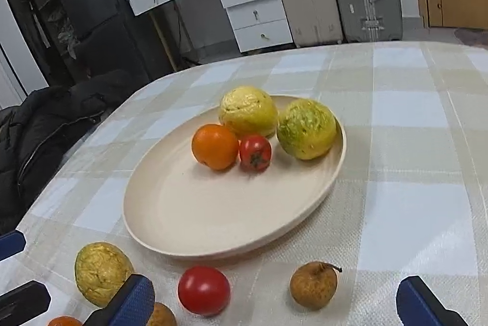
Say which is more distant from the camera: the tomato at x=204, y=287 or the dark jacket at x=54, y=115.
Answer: The dark jacket.
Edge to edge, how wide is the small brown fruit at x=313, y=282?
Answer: 2.4 cm.
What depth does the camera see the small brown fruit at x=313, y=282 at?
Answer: 14.5 cm.
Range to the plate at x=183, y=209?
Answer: 24.1 cm.
